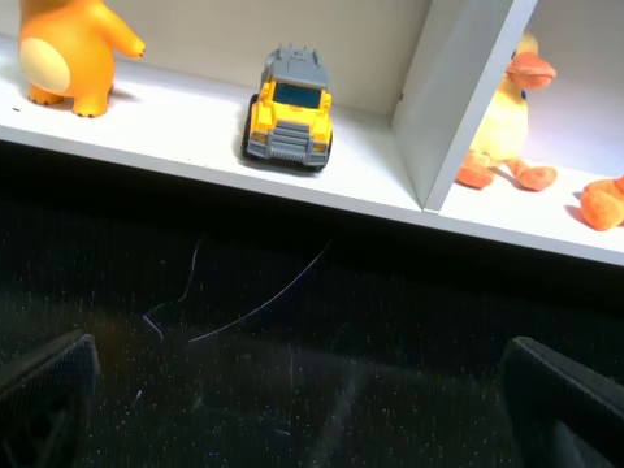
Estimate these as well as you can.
How far left/right must the TCP travel to sit in line with the plush duck located at (497, 144)? 17.0 cm to the right
How far forward until the jaws are level with the plush duck located at (497, 144)? 29.1 cm
Q: how far are the fingertips from the yellow truck located at (289, 131)? 21.6 cm
